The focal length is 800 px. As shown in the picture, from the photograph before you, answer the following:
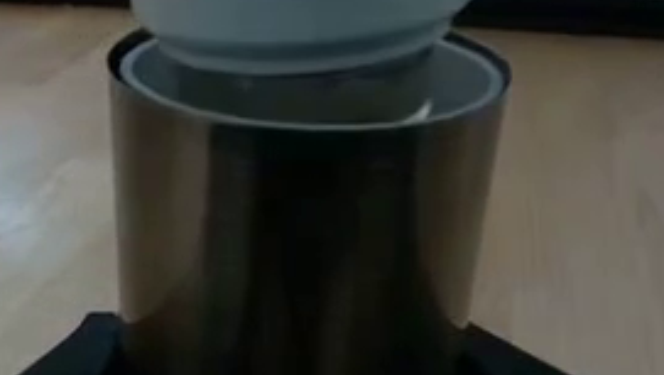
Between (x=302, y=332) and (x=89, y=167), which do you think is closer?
(x=302, y=332)

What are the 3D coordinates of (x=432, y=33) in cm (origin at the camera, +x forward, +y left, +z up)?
(7.5, -0.9, 1.4)

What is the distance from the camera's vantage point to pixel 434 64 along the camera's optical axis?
8.4 centimetres

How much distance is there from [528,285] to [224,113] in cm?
13.6

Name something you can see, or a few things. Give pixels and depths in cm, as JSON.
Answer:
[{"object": "brass-coloured socket", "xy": [302, 280], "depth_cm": 7.6}]

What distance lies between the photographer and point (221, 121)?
0.07 metres

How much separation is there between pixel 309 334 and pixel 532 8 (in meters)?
0.35

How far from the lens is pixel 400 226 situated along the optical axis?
3.02 inches

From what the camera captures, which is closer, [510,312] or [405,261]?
[405,261]

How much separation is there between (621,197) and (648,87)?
0.11m

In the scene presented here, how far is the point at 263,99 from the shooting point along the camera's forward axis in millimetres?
73

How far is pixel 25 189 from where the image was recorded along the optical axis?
0.22 metres

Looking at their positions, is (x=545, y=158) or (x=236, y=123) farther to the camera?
(x=545, y=158)

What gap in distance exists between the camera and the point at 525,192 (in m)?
0.24

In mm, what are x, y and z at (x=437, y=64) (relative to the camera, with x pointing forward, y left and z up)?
(84, -10, 12)

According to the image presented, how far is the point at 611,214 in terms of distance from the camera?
23.2 cm

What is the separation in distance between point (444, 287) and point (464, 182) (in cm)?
1.2

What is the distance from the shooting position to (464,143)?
77mm
